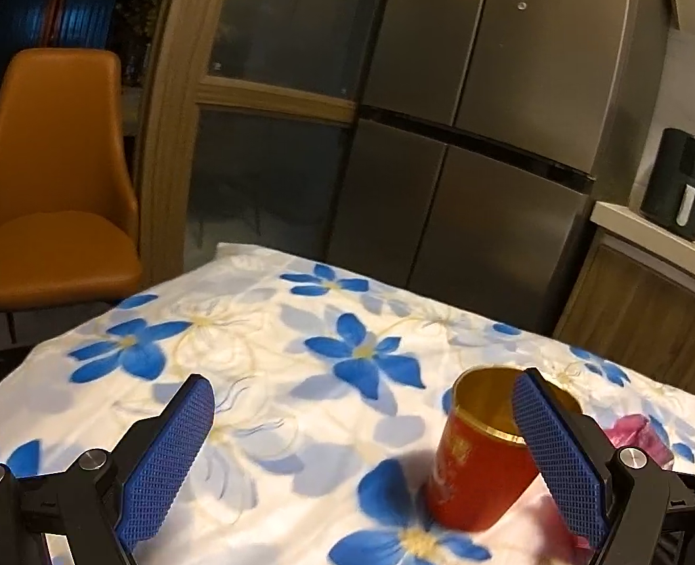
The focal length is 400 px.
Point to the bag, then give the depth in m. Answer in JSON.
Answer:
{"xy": [635, 434], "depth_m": 0.162}

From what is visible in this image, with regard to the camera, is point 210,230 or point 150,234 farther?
point 210,230

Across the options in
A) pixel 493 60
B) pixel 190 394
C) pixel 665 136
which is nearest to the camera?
pixel 190 394

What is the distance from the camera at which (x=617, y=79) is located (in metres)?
0.587

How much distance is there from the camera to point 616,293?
2.531 feet

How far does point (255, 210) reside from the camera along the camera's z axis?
114.3 centimetres

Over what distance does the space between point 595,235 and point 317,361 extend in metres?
0.787

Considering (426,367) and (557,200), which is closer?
(426,367)

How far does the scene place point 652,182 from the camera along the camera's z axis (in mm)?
901

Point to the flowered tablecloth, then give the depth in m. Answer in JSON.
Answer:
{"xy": [251, 352], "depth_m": 0.292}

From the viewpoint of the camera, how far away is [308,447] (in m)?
0.225

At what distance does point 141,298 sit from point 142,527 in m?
0.342

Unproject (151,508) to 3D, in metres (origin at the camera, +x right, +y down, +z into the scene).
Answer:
(-0.044, 0.050, 0.071)

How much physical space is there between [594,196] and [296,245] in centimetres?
90.4

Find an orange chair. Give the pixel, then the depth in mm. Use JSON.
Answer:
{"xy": [46, 207], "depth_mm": 849}

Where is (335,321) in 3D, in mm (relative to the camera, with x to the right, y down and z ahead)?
(-12, 35, 367)

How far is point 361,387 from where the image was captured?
28.8 centimetres

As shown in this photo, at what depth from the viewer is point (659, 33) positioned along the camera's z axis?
72.5cm

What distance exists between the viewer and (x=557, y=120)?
0.695 m

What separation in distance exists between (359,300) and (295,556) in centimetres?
28.6

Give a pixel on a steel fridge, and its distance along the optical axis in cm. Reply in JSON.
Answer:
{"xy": [485, 102], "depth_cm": 80.7}
